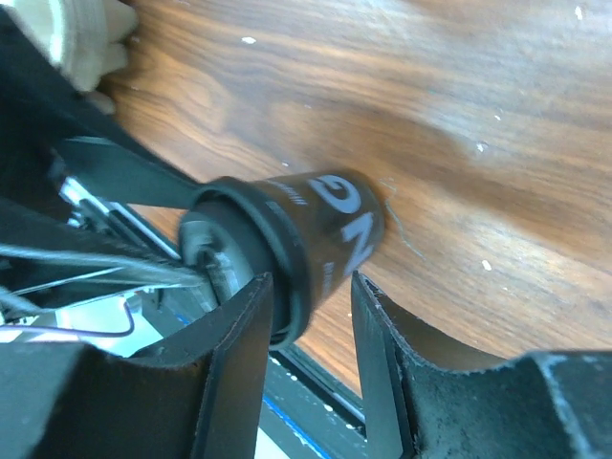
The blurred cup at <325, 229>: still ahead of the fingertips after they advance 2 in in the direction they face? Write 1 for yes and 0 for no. 0
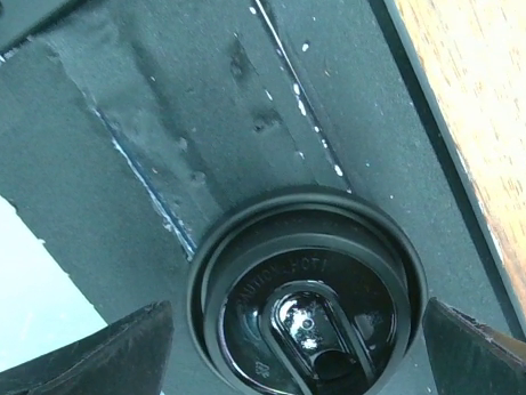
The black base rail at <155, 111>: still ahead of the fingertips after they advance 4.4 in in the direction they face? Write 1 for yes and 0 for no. 0
